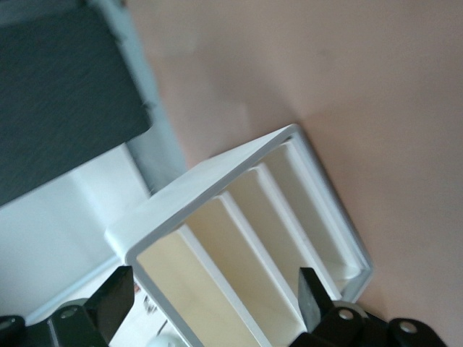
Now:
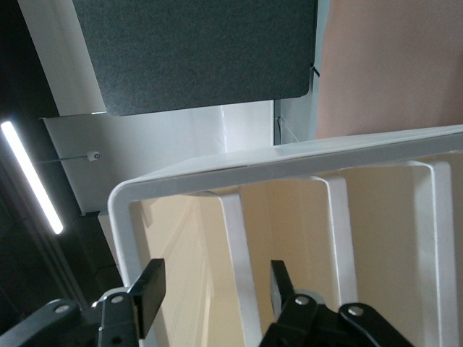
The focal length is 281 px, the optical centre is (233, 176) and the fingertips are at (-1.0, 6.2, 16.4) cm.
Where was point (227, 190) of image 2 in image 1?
[179, 224]
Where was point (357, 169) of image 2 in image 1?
[231, 183]
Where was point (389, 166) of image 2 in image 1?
[242, 174]
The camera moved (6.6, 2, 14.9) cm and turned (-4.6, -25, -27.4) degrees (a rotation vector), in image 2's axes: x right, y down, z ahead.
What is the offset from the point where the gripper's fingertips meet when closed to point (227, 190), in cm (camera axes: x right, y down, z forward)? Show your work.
Match in image 1: (179, 224)
Lens distortion: small
Corrected for the turn = (179, 224) rotated by (4.6, 25, 27.4) degrees = (288, 201)
Shift in x = 288 - 227 = 61 px
Pixels from centre = 288 - 233 = 55 px
Depth = (focal length * move right - pixels from centre * move ahead) / shift = (281 * 6.6 - 55 * 14.9) / 61 = (1854.6 - 819.5) / 61 = 1035.1 / 61 = 17.0 cm
Right of the camera = (x - centre x) * depth / focal length = (227 - 233) * 17.0 / 281 = -0.4 cm
Down from the camera = (y - centre y) * depth / focal length = (190 - 176) * 17.0 / 281 = 0.8 cm
From the fingertips = (right, down, depth) - fingertips = (-0.4, 0.8, 17.0) - (-1.0, 6.2, 16.4) = (0.6, -5.4, 0.6) cm
Between the fingers? no
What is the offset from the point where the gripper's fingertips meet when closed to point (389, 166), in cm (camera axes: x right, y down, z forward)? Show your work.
Match in image 1: (242, 174)
Lens distortion: small
Corrected for the turn = (242, 174) rotated by (4.6, 25, 27.4) degrees = (376, 187)
Shift in y = 187 - 166 = 21 px
Pixels from centre = 187 - 176 = 11 px
Depth = (focal length * move down - pixels from centre * move ahead) / shift = (281 * 2 - 11 * 14.9) / 21 = (562 - 163.9) / 21 = 398.1 / 21 = 19.0 cm
Right of the camera = (x - centre x) * depth / focal length = (389 - 233) * 19.0 / 281 = 10.5 cm
Down from the camera = (y - centre y) * depth / focal length = (166 - 176) * 19.0 / 281 = -0.7 cm
From the fingertips = (right, down, depth) - fingertips = (10.5, -0.7, 19.0) - (-1.0, 6.2, 16.4) = (11.5, -6.9, 2.6) cm
Between the fingers? no
